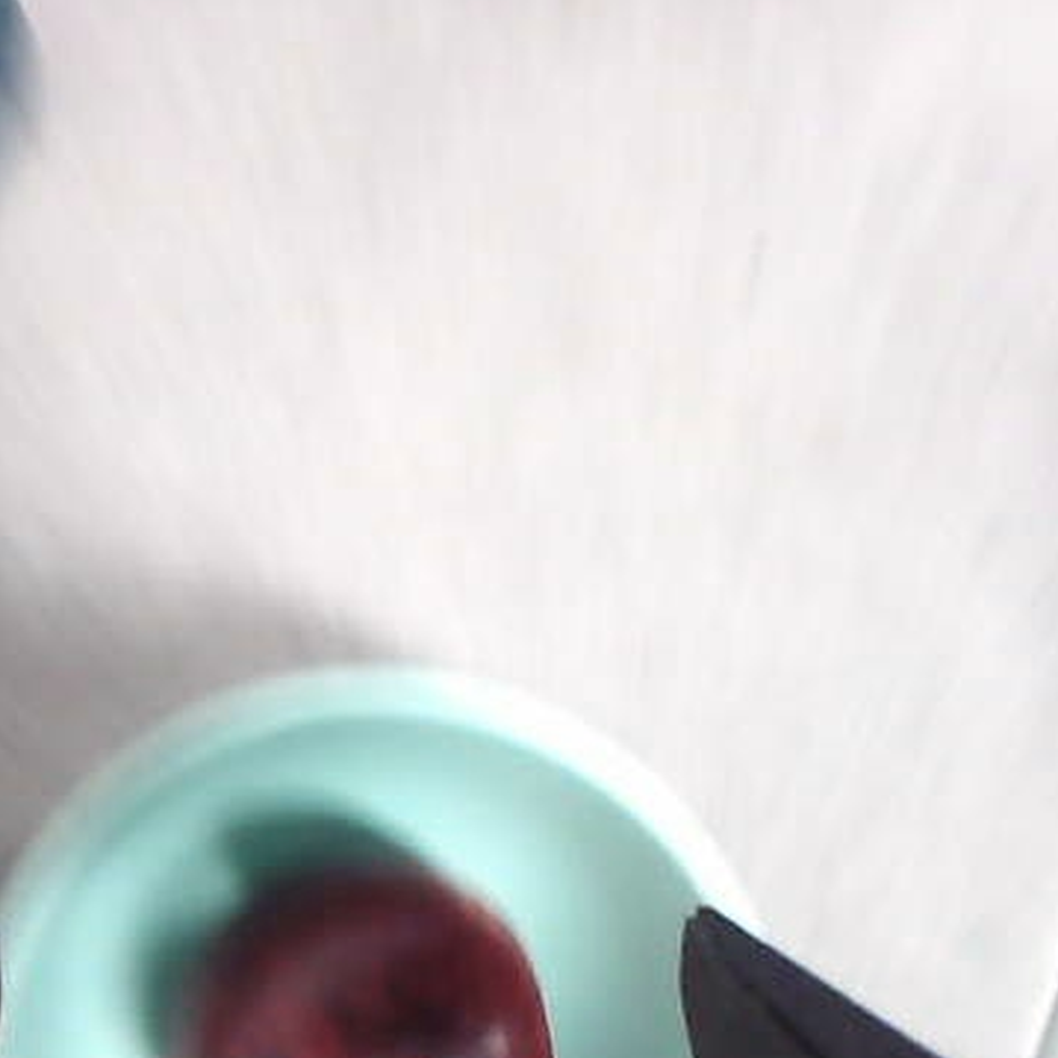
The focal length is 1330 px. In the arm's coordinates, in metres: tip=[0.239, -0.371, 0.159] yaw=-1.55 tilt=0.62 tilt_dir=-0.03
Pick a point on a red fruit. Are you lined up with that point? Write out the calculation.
Red fruit: at (366, 1050)
Where the gripper would land if lowered straight down: (338, 965)
Error right in the image: about 0.004 m
Error up in the image: about -0.012 m
Image right, in the arm's axes = (cos(yaw), sin(yaw)) = (cos(-1.55), sin(-1.55)) = (0.021, -1.000)
Image up, in the arm's axes = (-sin(yaw), cos(yaw)) = (1.000, 0.021)
Move = error right * image right + error up * image up = 0.004 * (0.021, -1.000) + (-0.012) * (1.000, 0.021) = (-0.012, -0.004) m
New position = tip + move = (0.239, -0.371) + (-0.012, -0.004) = (0.227, -0.375) m
Length of the move = sqrt((-0.012)^2 + (-0.004)^2) = 0.013 m
Lined up (within 0.02 m)? 0.013 < 0.02, so yes
